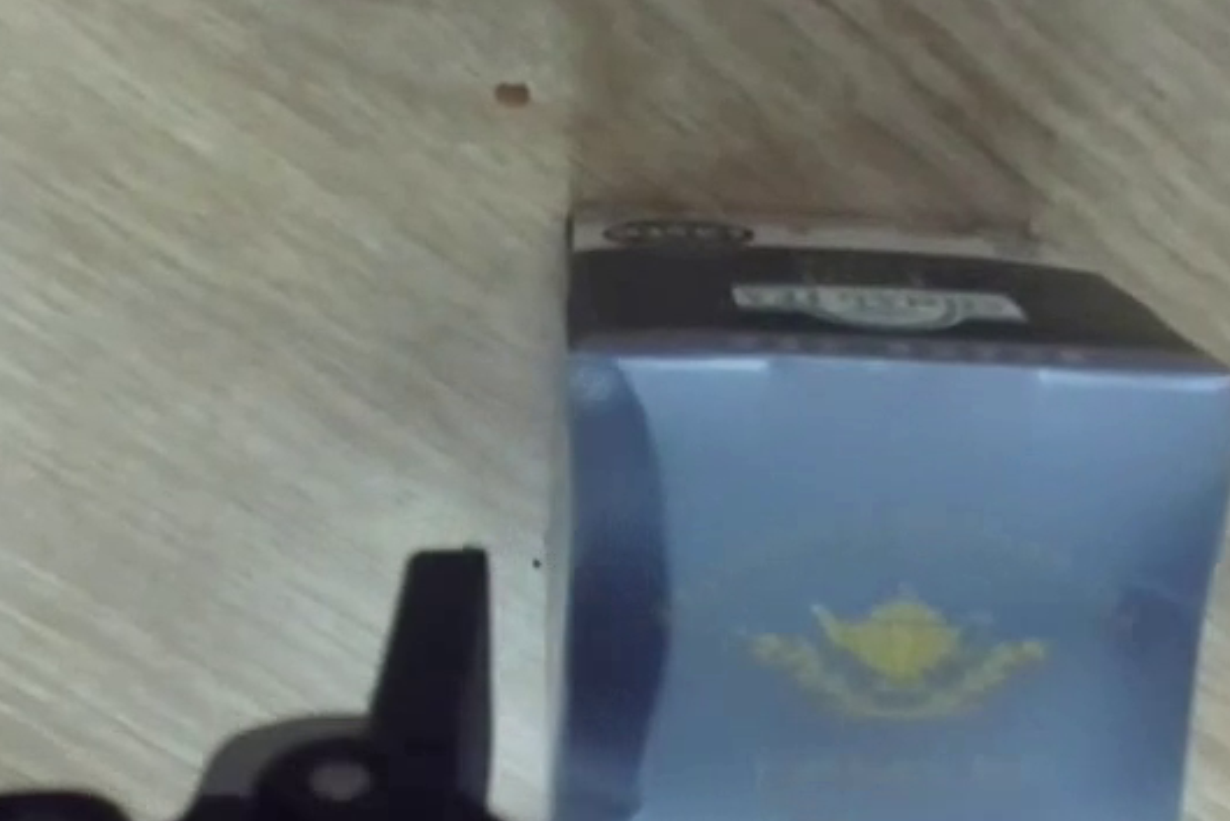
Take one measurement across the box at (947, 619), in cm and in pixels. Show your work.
True span: about 5.8 cm
Edges: (565, 597), (1201, 635)
Span in the image = sqrt((1201 - 565)^2 + (635 - 597)^2) = 637 px
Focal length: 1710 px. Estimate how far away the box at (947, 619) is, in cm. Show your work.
Distance = focal length * true span / span in the image = 1710 * 5.8 / 637 = 15.6 cm
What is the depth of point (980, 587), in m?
0.152
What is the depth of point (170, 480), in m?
0.239
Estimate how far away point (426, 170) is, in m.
0.226
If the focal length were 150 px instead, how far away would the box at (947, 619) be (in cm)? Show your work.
Distance = focal length * true span / span in the image = 150 * 5.8 / 637 = 1.4 cm
